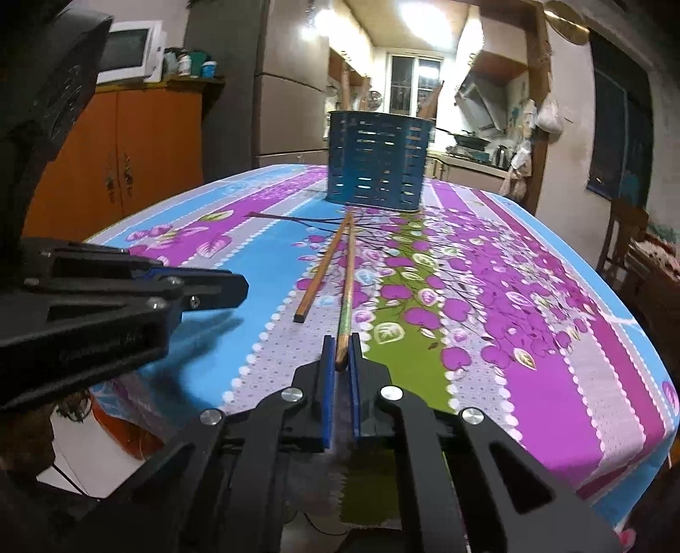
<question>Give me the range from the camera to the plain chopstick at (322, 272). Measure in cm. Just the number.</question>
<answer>20.0</answer>
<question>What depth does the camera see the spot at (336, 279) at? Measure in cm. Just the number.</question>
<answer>19.7</answer>
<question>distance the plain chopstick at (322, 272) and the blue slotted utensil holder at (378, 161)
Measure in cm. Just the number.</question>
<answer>21.9</answer>
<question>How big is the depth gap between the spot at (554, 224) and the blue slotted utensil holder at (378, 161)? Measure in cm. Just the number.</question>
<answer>86.0</answer>
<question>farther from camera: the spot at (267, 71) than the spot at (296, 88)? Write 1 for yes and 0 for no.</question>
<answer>0</answer>
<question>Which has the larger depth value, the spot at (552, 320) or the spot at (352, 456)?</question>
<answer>spot at (552, 320)</answer>
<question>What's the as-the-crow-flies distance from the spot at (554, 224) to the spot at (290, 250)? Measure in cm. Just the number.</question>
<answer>170.7</answer>
